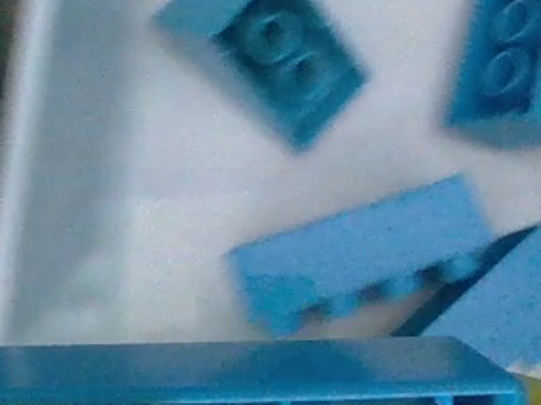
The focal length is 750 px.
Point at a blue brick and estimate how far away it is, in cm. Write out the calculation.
Location: (243, 18)
Edge pixels: (226, 86), (312, 0)
Span in the image = √((312 − 226)² + (86 − 0)²) = 122 px
Physical span ≈ 3.4 cm
Distance = focal length × physical span / span in the image = 750 × 3.4 / 122 = 20.9 cm
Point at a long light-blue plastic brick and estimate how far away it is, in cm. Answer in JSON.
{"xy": [534, 42], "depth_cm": 20.0}
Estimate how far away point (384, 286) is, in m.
0.182
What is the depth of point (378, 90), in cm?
22.3
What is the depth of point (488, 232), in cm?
18.3
